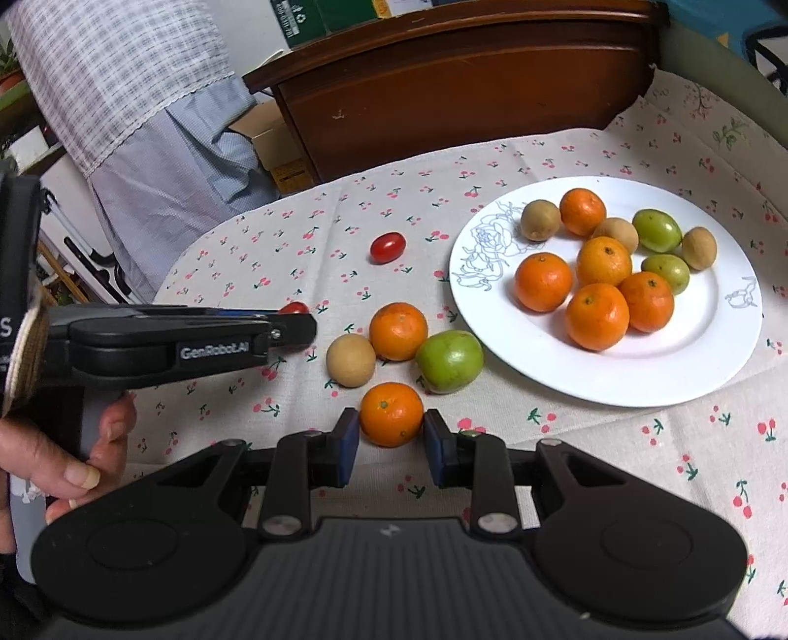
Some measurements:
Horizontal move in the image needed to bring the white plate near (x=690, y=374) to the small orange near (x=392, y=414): left.
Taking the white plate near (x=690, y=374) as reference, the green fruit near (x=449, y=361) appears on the left side in the photo.
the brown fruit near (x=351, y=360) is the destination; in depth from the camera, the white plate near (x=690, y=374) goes farther
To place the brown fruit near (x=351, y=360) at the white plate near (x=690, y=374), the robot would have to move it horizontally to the right in the image.
